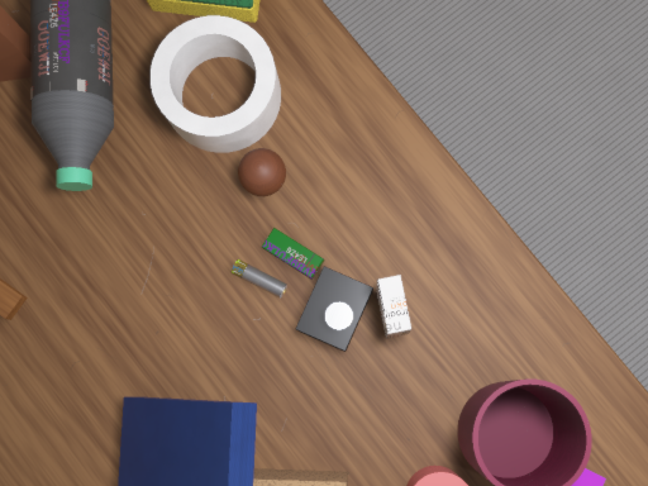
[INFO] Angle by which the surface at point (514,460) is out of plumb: 90°
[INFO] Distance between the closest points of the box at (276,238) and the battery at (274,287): 1.6 cm
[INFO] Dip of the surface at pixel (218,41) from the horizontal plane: 90°
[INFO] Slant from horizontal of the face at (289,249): 0°
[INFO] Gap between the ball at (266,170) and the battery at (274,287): 5.9 cm
